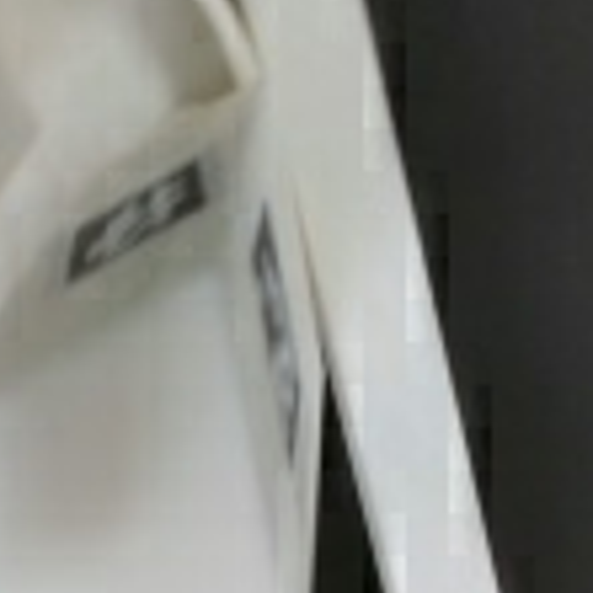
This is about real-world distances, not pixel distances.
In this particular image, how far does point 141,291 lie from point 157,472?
0.012 metres

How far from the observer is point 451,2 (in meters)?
0.190

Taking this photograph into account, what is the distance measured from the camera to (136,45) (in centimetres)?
16.9

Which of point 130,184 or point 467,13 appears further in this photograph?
point 467,13

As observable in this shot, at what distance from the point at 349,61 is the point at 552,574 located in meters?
0.101

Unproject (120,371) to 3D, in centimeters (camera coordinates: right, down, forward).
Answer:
(-1.9, 0.5, 9.3)

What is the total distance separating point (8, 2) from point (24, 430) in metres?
0.087

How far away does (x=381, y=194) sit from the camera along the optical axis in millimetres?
161

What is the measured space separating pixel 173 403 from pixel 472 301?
0.120 m

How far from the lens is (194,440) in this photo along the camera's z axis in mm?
95

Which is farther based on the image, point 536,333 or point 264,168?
point 536,333

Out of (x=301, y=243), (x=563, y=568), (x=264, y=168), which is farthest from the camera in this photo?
(x=563, y=568)

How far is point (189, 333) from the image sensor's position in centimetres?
9.3

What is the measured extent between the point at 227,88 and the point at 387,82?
1.69 inches

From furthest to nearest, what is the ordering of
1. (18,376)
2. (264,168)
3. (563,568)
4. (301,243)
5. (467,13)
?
(563,568) > (467,13) > (301,243) > (264,168) > (18,376)

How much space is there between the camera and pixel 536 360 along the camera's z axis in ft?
0.672

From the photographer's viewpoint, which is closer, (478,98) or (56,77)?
(56,77)

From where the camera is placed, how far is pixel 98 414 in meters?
0.093

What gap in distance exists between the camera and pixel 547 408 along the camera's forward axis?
207mm

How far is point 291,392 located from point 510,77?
3.62 inches

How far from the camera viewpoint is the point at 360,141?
15.9 cm

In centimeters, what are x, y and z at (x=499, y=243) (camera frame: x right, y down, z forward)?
(4.8, -0.7, 19.9)

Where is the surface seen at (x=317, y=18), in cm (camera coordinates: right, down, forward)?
(0.4, -2.9, 15.4)
